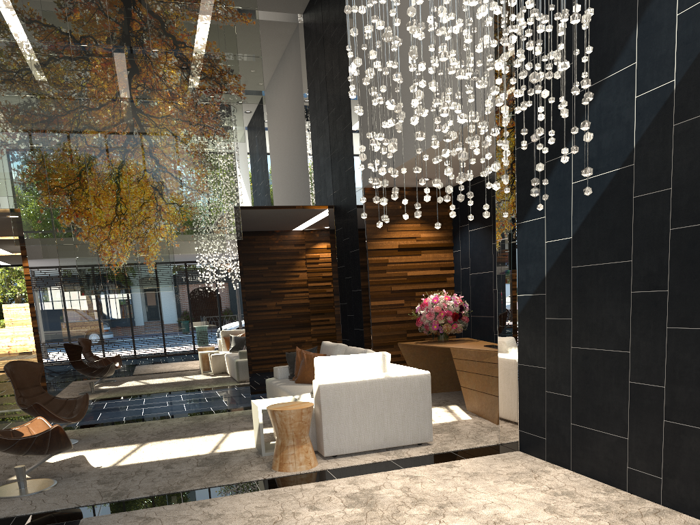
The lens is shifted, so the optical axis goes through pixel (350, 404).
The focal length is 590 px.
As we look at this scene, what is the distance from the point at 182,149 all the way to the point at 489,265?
4.16 m

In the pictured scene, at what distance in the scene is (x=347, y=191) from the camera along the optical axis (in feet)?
27.6

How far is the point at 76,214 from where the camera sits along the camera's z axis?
7.19 meters

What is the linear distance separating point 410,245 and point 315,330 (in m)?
4.52

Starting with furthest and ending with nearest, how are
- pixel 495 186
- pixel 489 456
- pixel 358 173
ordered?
pixel 358 173 > pixel 489 456 > pixel 495 186

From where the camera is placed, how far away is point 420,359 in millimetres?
8028

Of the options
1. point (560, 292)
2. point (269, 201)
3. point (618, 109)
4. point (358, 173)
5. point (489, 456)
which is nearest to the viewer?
point (618, 109)

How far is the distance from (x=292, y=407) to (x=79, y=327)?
4.91m

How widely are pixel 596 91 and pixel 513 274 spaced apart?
1.43 meters

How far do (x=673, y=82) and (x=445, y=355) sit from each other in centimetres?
504

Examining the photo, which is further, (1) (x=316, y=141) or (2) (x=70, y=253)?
(1) (x=316, y=141)

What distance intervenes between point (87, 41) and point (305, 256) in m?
5.63

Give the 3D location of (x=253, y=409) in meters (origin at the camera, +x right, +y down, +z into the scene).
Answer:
(-0.90, 0.05, 5.49)

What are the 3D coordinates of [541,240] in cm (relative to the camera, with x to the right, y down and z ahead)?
(143, -122, 439)

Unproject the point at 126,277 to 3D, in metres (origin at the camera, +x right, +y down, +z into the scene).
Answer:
(-2.83, -1.61, 7.47)

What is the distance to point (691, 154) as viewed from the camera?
3.13 meters

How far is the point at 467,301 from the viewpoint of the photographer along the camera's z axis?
8.08 m

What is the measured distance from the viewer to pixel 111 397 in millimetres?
8485

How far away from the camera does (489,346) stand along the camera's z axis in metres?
6.47

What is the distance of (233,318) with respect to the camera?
29.1ft

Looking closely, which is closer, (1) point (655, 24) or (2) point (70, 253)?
(1) point (655, 24)

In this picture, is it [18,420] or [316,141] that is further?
[316,141]

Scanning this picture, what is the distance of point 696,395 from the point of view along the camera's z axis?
326 centimetres
